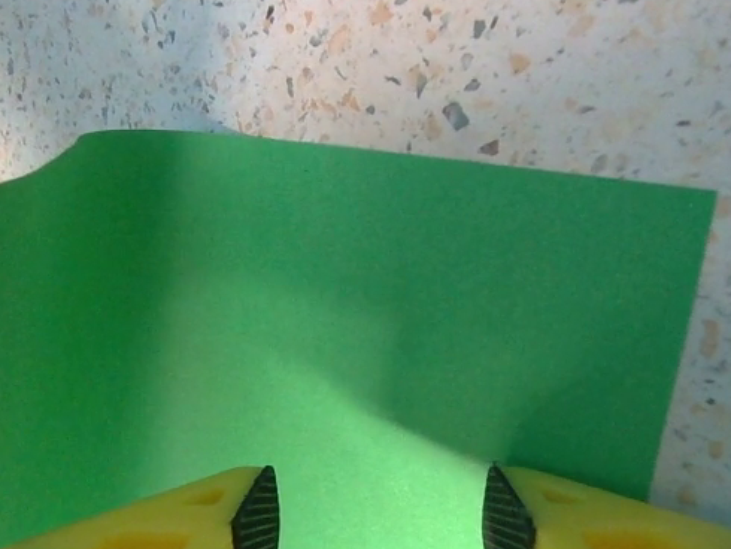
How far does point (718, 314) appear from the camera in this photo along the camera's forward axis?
0.071m

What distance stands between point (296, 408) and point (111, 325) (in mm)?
65

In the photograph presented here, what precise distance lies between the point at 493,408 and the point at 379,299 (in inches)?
1.03

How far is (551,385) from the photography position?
85 mm

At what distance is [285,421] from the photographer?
0.118 metres

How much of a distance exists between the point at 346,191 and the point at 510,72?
1.34 inches

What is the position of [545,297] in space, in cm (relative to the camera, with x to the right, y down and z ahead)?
(2.6, 0.3, 8.3)

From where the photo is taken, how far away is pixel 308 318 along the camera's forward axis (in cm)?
11.1

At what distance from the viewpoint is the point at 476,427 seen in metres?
0.093

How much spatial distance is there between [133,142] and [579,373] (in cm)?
11.0

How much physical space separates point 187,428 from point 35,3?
125 mm

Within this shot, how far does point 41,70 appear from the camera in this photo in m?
0.166

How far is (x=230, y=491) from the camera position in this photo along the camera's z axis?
0.080m

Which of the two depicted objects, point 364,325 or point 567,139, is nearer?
point 567,139

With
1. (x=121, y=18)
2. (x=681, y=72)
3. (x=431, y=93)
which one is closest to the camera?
(x=681, y=72)

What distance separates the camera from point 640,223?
0.246ft

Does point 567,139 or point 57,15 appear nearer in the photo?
point 567,139

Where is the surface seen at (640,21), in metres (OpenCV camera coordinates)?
(0.034, -0.031, 0.072)

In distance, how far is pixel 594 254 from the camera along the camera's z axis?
79mm

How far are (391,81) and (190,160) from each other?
52 millimetres

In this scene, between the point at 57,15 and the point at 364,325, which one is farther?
the point at 57,15

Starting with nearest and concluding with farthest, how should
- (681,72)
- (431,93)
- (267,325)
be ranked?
(681,72) < (431,93) < (267,325)

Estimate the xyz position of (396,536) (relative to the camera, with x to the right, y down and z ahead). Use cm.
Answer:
(0.6, 4.8, 10.6)
